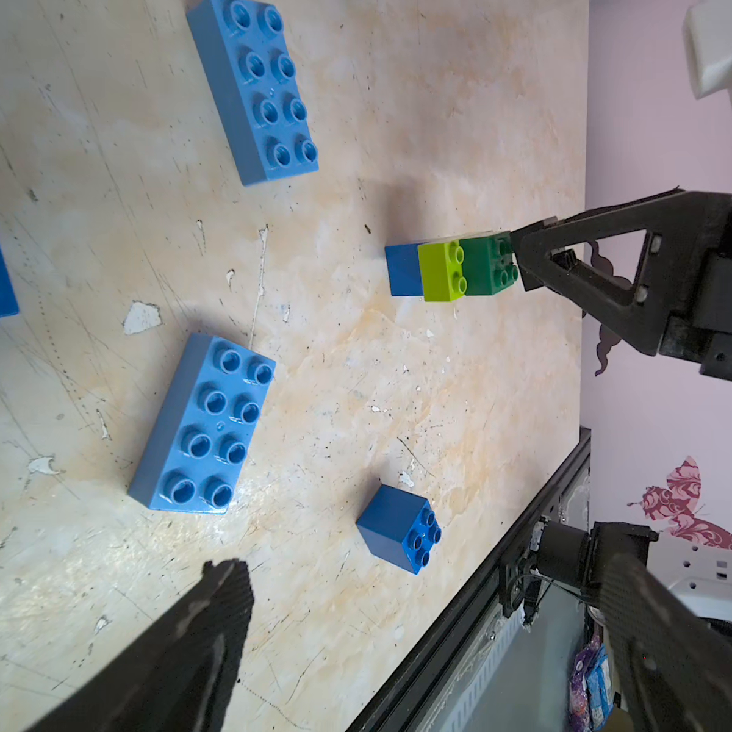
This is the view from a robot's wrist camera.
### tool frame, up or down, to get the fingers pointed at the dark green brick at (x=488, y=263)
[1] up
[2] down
1

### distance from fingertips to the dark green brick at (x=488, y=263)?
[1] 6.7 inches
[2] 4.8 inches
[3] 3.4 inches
1

